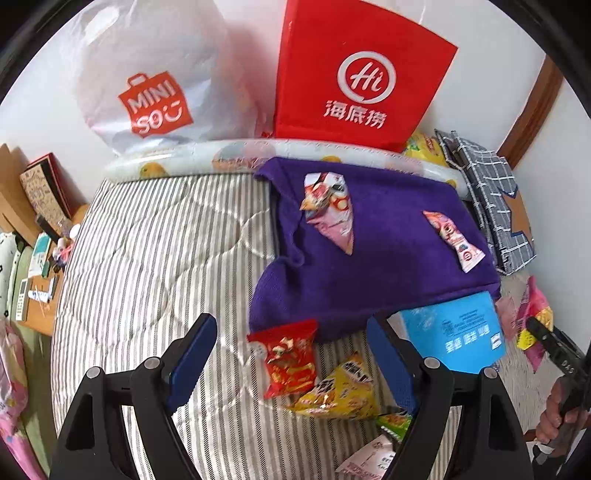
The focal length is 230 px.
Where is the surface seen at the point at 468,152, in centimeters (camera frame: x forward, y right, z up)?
(30.7, 34.5, 20.2)

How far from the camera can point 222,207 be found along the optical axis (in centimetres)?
26.7

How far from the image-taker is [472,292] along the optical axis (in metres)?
0.21

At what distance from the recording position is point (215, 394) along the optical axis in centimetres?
16.2

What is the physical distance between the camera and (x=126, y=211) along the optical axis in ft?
0.79

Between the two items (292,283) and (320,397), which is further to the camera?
(292,283)

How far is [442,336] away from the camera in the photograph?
155mm

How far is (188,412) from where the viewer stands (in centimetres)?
14.8

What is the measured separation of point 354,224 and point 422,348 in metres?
0.17

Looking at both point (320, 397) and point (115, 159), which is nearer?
point (320, 397)

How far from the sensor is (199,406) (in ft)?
0.51

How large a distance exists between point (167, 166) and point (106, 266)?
0.15 m

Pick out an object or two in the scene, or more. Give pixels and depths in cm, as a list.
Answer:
- yellow snack packet (338, 391): 14.1 cm
- red snack packet (286, 356): 15.8 cm

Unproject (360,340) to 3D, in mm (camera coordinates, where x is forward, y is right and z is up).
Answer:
(207, 68, -84)

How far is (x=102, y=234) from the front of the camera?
0.718 feet

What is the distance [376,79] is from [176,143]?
289 millimetres

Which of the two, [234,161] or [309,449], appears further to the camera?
[234,161]

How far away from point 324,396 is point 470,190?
0.44 metres
